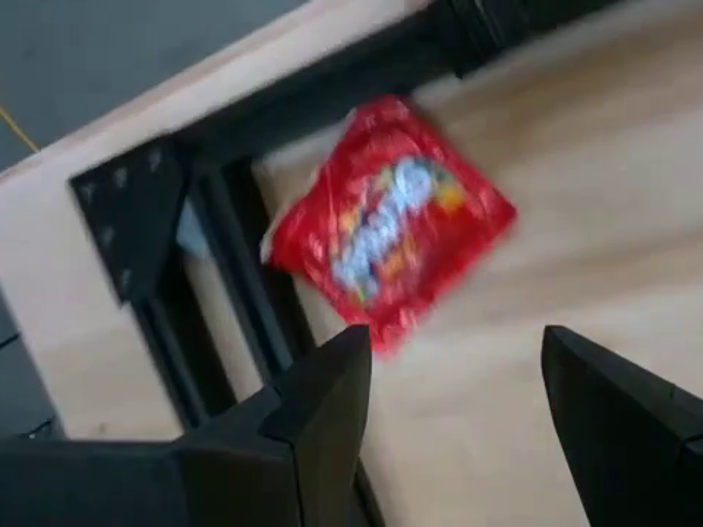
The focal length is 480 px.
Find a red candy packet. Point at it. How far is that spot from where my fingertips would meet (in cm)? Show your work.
Where the fingertips would meet: at (463, 350), depth ≈ 11.0 cm
Red candy packet: at (402, 214), depth ≈ 17.5 cm
Ahead = object depth − fingertip depth = 17.5 − 11.0 = 6.5 cm
Right of the fingertips ≈ -1.6 cm
Down from the fingertips ≈ -3.9 cm
Distance = √(ahead² + right² + down²) = √(6.5² + (-1.6)² + (-3.9)²) = 7.7 cm
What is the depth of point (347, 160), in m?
0.18
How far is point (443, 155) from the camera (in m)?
0.17
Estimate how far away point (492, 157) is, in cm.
17.2
